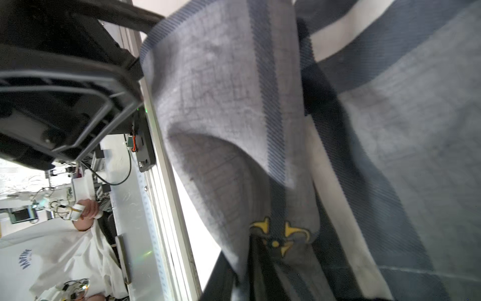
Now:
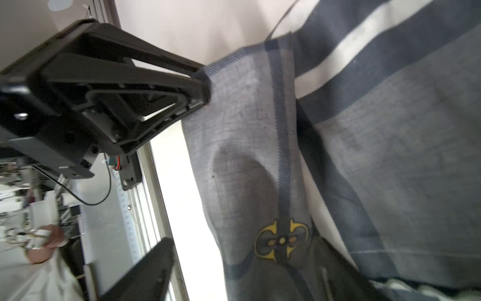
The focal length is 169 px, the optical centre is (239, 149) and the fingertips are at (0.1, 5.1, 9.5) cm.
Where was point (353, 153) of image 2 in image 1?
[395, 133]
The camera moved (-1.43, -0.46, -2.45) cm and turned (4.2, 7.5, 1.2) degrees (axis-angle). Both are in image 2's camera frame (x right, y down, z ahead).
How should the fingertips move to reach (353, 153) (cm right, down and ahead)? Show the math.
Same point in image 1: (395, 133)
Lens distortion: small
With the camera's turn undone = (395, 133) rotated by (-4.2, -7.5, -1.2) degrees = (357, 144)
Shift in y = 144 - 153 = -9 px, too small to triangulate
Estimated depth ≈ 11.1 cm
Right of the camera = (x - centre x) * depth / focal length = (353 - 239) * 11.1 / 169 = 7.5 cm
Down from the camera = (y - centre y) * depth / focal length = (153 - 149) * 11.1 / 169 = 0.3 cm
Offset = (right, down, depth) - fingertips = (7.5, 0.3, 11.1) - (0.1, 5.1, 9.5) = (7.4, -4.8, 1.6) cm
Between the fingers? no
